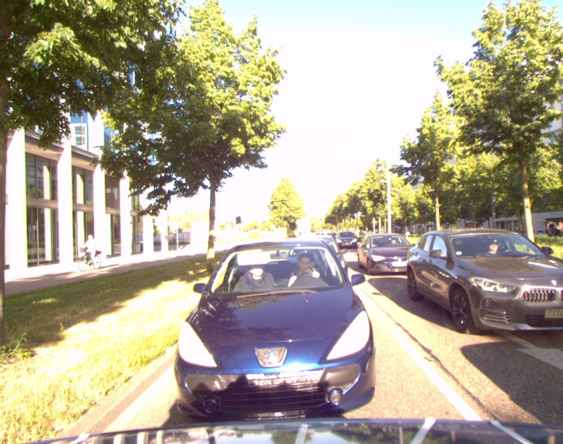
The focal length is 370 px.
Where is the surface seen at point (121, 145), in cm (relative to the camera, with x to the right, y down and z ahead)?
(-542, -259, 1321)

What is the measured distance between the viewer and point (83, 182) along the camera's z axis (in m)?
31.1

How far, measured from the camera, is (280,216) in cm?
4497

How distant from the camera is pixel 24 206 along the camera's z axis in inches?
782

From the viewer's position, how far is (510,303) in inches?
176

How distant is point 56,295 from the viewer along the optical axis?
11.1 m

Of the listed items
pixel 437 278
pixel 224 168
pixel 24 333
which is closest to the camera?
pixel 437 278

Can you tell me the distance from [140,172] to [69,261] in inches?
513

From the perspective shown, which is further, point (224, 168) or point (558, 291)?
point (224, 168)

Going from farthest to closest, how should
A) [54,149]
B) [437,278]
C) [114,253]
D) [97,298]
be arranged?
[114,253], [97,298], [54,149], [437,278]

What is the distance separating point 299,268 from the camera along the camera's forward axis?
482cm

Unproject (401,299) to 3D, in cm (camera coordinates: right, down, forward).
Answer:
(291, 187, 861)

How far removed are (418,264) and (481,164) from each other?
4041cm

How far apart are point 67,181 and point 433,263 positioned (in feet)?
76.8

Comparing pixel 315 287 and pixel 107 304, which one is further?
pixel 107 304

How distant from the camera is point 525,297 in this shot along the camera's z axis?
4.30 metres

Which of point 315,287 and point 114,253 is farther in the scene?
point 114,253

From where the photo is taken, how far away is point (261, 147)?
13371 mm

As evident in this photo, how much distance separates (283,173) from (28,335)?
49.2 m

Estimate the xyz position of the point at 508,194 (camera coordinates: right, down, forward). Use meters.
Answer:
(23.19, -2.77, 36.11)

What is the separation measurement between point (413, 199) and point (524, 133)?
59.8 m

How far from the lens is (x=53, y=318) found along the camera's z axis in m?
7.84

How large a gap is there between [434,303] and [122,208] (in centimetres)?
2904
